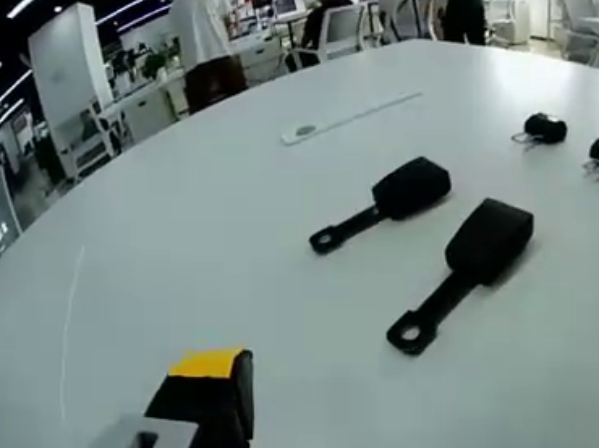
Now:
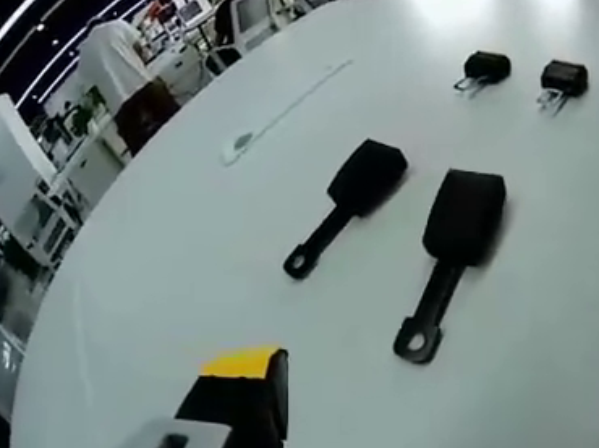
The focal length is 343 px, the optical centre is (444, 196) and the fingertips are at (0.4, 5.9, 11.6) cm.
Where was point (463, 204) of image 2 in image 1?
[491, 229]
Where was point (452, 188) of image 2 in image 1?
[484, 213]
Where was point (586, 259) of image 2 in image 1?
[592, 304]
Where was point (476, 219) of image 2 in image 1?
[499, 244]
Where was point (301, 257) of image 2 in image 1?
[328, 237]
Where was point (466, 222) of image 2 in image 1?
[489, 245]
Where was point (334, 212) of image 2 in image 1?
[371, 209]
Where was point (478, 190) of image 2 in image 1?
[508, 220]
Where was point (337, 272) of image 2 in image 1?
[358, 259]
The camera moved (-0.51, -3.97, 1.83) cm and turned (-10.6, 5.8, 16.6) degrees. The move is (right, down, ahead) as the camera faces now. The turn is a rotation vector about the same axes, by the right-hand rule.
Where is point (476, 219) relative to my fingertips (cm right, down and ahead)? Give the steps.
In image 1: (499, 244)
Lens distortion: small
Corrected for the turn = (499, 244) rotated by (10.6, -5.8, -16.6) degrees = (466, 168)
Shift in y = 168 - 219 = -51 px
Pixels from centre = 168 - 196 = -28 px
Depth = (focal length * move down - pixels from centre * move ahead) / shift = (343 * (-3.97) - (-28) * 1.83) / (-51) = (-1361.71 - (-51.24)) / (-51) = -1310.47 / (-51) = 25.7 cm
Right of the camera = (x - centre x) * depth / focal length = (476 - 444) * 25.7 / 343 = 2.4 cm
Down from the camera = (y - centre y) * depth / focal length = (219 - 196) * 25.7 / 343 = 1.7 cm
From the fingertips = (right, down, depth) - fingertips = (2.4, 1.7, 25.7) - (0.4, 5.9, 11.6) = (2.0, -4.2, 14.1) cm
Is that point where the fingertips would close? no
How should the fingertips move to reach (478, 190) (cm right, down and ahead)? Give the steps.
In image 1: (508, 220)
Lens distortion: small
Corrected for the turn = (508, 220) rotated by (10.6, -5.8, -16.6) degrees = (468, 143)
Shift in y = 143 - 190 = -47 px
Pixels from centre = 143 - 196 = -53 px
Depth = (focal length * move down - pixels from centre * move ahead) / shift = (343 * (-3.97) - (-53) * 1.83) / (-47) = (-1361.71 - (-96.99)) / (-47) = -1264.72 / (-47) = 26.9 cm
Right of the camera = (x - centre x) * depth / focal length = (478 - 444) * 26.9 / 343 = 2.7 cm
Down from the camera = (y - centre y) * depth / focal length = (190 - 196) * 26.9 / 343 = -0.5 cm
From the fingertips = (right, down, depth) - fingertips = (2.7, -0.5, 26.9) - (0.4, 5.9, 11.6) = (2.3, -6.4, 15.3) cm
Is that point where the fingertips would close? no
